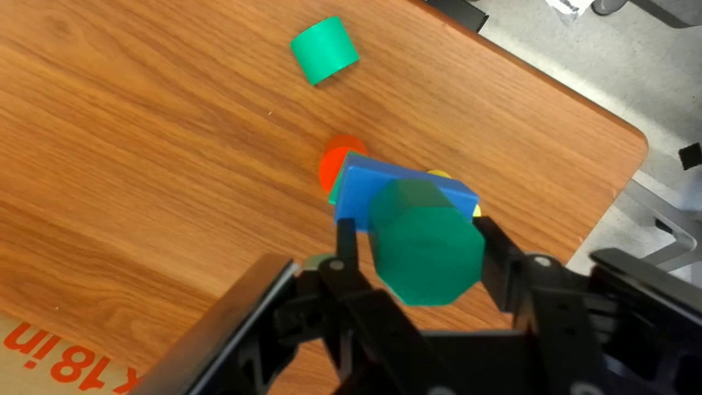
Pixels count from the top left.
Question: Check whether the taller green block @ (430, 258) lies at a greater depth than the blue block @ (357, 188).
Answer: No.

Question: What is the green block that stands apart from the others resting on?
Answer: The wooden tabletop

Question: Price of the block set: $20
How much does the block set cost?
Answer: $20

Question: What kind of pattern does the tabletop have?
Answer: Wood grain

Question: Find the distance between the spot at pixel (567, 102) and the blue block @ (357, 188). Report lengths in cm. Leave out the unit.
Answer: 19.6

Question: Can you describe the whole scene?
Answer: A black gripper holds a green block with a hexagonal end above a wooden table. Beneath and around it are blue, red and yellow pieces, and another green block sits apart from them. Part of some cardboard with orange printing shows at the lower left, and a grey floor is visible at the upper right.

